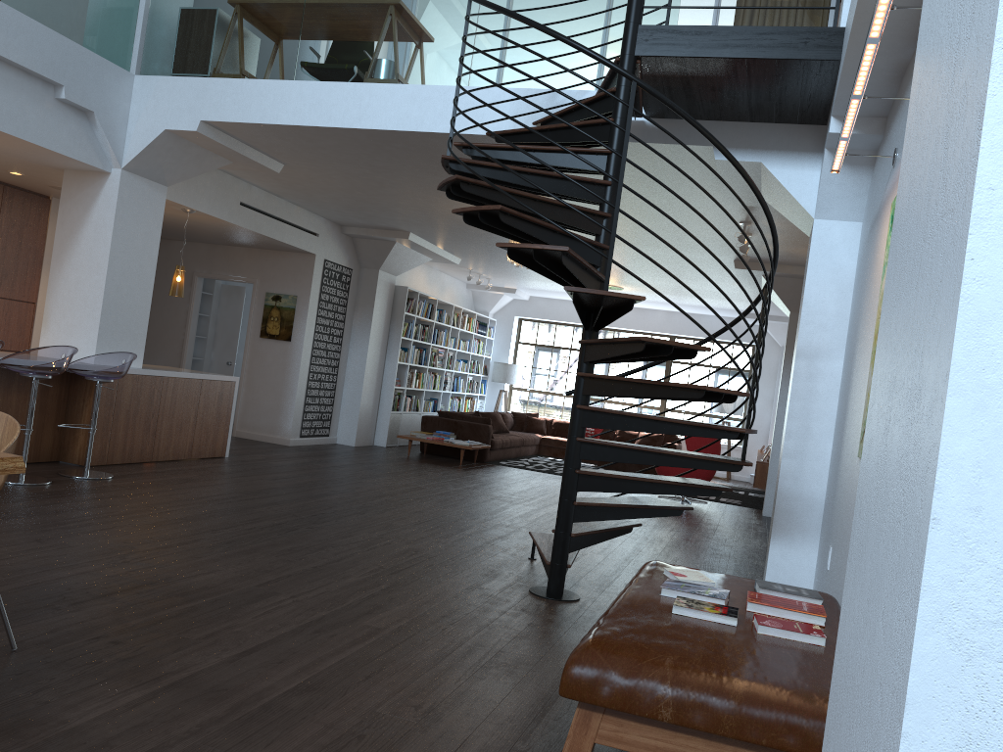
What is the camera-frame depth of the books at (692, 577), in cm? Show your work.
Edge pixels: (663, 571), (716, 580)
Actual span parallel to the image plane ≈ 22.9 cm
Span in pixels = √((716 − 663)² + (580 − 571)²) = 54 px
Focal length ≈ 870 px
Distance from the camera = focal length × actual span ÷ span in pixels = 870 × 22.9 ÷ 54 = 368.9 cm
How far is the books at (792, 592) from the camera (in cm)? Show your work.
Edge pixels: (754, 585), (822, 598)
Actual span parallel to the image plane ≈ 28.6 cm
Span in pixels = √((822 − 754)² + (598 − 585)²) = 69 px
Distance from the camera = focal length × actual span ÷ span in pixels = 870 × 28.6 ÷ 69 = 360.6 cm
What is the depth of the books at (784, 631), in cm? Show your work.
Edge pixels: (753, 622), (825, 636)
Actual span parallel to the image plane ≈ 25.6 cm
Span in pixels = √((825 − 753)² + (636 − 622)²) = 73 px
Distance from the camera = focal length × actual span ÷ span in pixels = 870 × 25.6 ÷ 73 = 305.1 cm
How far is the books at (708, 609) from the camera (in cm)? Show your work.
Edge pixels: (673, 604), (737, 617)
Actual span parallel to the image plane ≈ 23.5 cm
Span in pixels = √((737 − 673)² + (617 − 604)²) = 65 px
Distance from the camera = focal length × actual span ÷ span in pixels = 870 × 23.5 ÷ 65 = 314.5 cm
